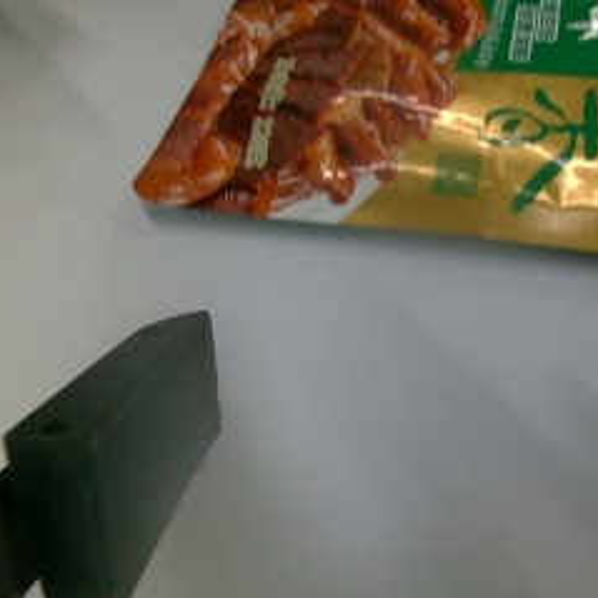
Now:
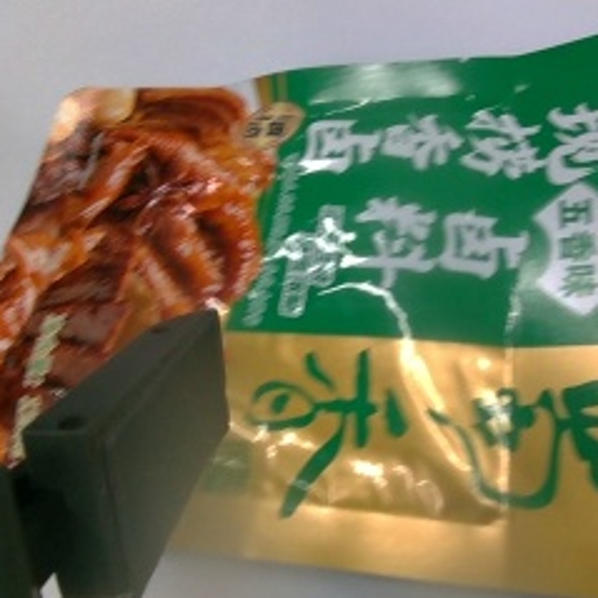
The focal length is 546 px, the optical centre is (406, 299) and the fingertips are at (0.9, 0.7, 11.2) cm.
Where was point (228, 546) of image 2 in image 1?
[468, 228]
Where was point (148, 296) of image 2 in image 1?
[378, 45]
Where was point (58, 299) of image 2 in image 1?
[289, 48]
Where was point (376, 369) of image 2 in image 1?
out of view
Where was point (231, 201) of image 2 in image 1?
out of view
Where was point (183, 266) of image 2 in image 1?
[410, 26]
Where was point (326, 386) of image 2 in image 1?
[555, 113]
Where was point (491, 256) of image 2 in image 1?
out of view
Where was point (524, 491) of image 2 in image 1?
out of view
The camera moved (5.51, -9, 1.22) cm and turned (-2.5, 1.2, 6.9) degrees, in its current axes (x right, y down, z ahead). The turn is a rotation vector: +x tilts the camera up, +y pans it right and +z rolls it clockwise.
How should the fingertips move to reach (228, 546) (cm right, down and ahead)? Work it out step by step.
Match in image 1: (468, 228)
Lens distortion: small
Corrected for the turn = (468, 228) rotated by (2.5, -1.2, -6.9) degrees = (446, 198)
Parallax in y = 198 - 546 = -348 px
Pixels from centre = 198 - 299 = -101 px
Depth = (focal length * move down - pixels from centre * move ahead) / parallax = (546 * (-9) - (-101) * 1.22) / (-348) = (-4914 - (-123.22)) / (-348) = -4790.78 / (-348) = 13.8 cm
Right of the camera = (x - centre x) * depth / focal length = (228 - 406) * 13.8 / 546 = -4.5 cm
Down from the camera = (y - centre y) * depth / focal length = (546 - 299) * 13.8 / 546 = 6.2 cm
Offset = (right, down, depth) - fingertips = (-4.5, 6.2, 13.8) - (0.9, 0.7, 11.2) = (-5.4, 5.5, 2.6) cm
Would closing now pinch that exact spot? no
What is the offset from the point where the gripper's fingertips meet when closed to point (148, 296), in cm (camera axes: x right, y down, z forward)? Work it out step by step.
Match in image 1: (378, 45)
Lens distortion: small
Corrected for the turn = (378, 45) rotated by (2.5, -1.2, -6.9) degrees = (333, 21)
Parallax in y = 21 - 296 = -275 px
Pixels from centre = 21 - 299 = -278 px
Depth = (focal length * move down - pixels from centre * move ahead) / parallax = (546 * (-9) - (-278) * 1.22) / (-275) = (-4914 - (-339.16)) / (-275) = -4574.84 / (-275) = 16.6 cm
Right of the camera = (x - centre x) * depth / focal length = (148 - 406) * 16.6 / 546 = -7.8 cm
Down from the camera = (y - centre y) * depth / focal length = (296 - 299) * 16.6 / 546 = -0.1 cm
Offset = (right, down, depth) - fingertips = (-7.8, -0.1, 16.6) - (0.9, 0.7, 11.2) = (-8.7, -0.8, 5.4) cm
Would closing now pinch that exact spot? no
